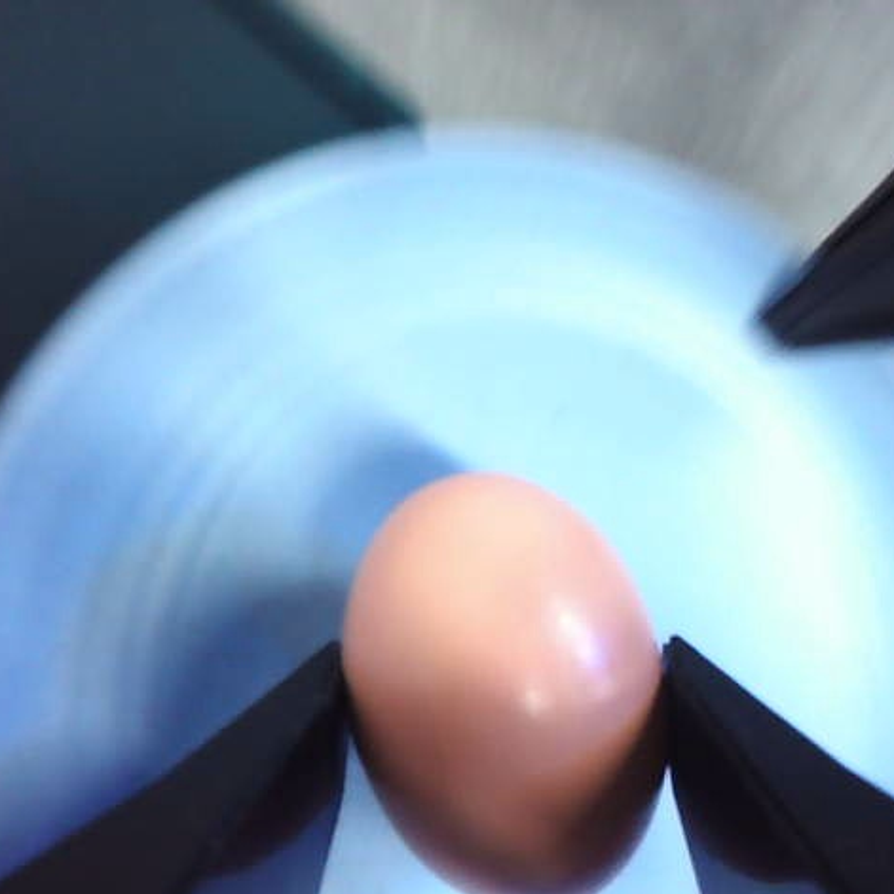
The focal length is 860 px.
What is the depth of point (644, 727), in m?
0.114
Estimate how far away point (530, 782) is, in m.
0.108
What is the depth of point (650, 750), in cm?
11.4
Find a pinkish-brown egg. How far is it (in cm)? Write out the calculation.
Position in the image: (502, 655)
Edge pixels: (352, 695), (660, 683)
Apparent size = √((660 − 352)² + (695 − 683)²) = 308 px
Real size ≈ 4.2 cm
Depth = focal length × real size ÷ apparent size = 860 × 4.2 ÷ 308 = 11.7 cm
